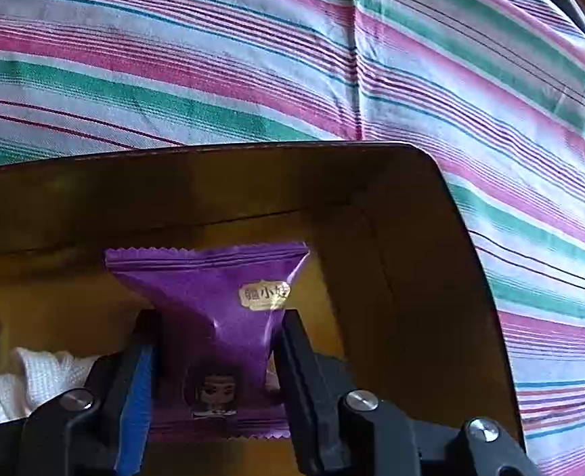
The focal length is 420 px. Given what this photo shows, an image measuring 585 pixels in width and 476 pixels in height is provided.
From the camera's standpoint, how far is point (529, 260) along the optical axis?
23.5 centimetres

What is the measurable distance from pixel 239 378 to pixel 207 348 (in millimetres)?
11

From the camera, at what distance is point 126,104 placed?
0.533 feet

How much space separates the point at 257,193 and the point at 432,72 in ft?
0.597

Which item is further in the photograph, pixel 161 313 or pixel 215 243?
pixel 215 243

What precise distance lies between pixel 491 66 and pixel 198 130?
9.92 inches

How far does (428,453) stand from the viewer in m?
0.073

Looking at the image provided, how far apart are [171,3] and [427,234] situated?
17.2cm

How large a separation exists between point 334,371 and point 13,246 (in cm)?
11.3

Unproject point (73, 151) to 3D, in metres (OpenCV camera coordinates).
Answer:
(-0.086, -0.034, 0.147)

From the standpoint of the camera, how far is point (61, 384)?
3.81 inches

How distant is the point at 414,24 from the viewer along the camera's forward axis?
26.2 cm

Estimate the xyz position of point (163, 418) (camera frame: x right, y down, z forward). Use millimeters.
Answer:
(-33, 50, 102)

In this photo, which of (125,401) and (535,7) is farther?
(535,7)

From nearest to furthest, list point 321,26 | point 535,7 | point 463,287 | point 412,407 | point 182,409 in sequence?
point 182,409
point 463,287
point 412,407
point 321,26
point 535,7

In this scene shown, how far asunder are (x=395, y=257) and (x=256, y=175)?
6.8 centimetres

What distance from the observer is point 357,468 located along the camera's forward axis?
6.9cm

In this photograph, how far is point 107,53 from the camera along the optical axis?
167 millimetres

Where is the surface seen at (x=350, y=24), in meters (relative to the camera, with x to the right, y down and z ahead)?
(0.041, -0.132, 0.236)

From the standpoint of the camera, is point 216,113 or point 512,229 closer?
point 216,113

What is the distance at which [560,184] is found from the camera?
28.8cm

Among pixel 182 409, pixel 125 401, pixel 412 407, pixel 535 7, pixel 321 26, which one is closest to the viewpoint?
pixel 125 401

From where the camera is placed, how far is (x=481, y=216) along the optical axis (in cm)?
22.3
